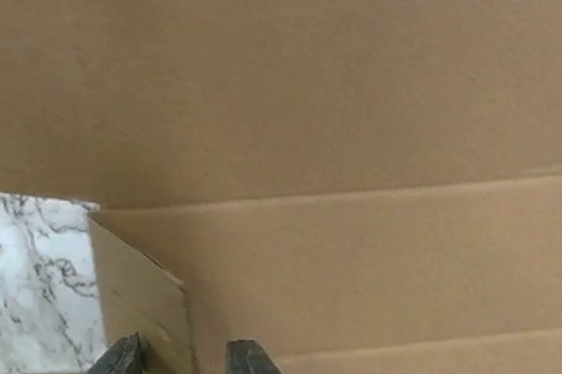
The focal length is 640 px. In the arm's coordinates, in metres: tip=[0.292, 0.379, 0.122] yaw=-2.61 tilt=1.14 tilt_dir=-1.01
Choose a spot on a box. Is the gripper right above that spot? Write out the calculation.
Box: at (392, 130)
Where the gripper would land: (184, 349)
Gap right in the picture ≈ 0.048 m
Gap up in the picture ≈ 0.047 m
Picture right, in the arm's axes = (cos(yaw), sin(yaw)) = (cos(-2.61), sin(-2.61)) = (-0.862, -0.507)
Picture up, in the arm's axes = (-sin(yaw), cos(yaw)) = (0.507, -0.862)
Move = gap right × picture right + gap up × picture up = 0.048 × (-0.862, -0.507) + 0.047 × (0.507, -0.862) = (-0.018, -0.065) m
Target = tip + move = (0.292, 0.379) + (-0.018, -0.065) = (0.274, 0.314) m
Distance to move = √((-0.018)² + (-0.065)²) = 0.067 m
Lined up (within 0.02 m)? 0.067 ≥ 0.02, so no
